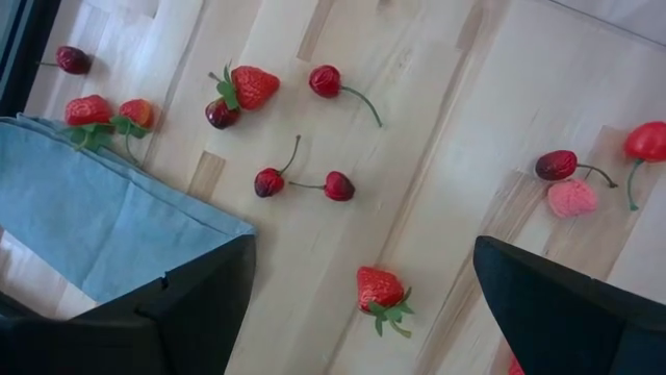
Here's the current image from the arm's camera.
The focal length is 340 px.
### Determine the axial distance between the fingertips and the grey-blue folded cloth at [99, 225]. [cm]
16.1

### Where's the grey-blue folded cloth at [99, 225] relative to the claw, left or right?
left

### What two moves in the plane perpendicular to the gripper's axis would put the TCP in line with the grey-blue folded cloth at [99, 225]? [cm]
21.3 left, 7.0 down

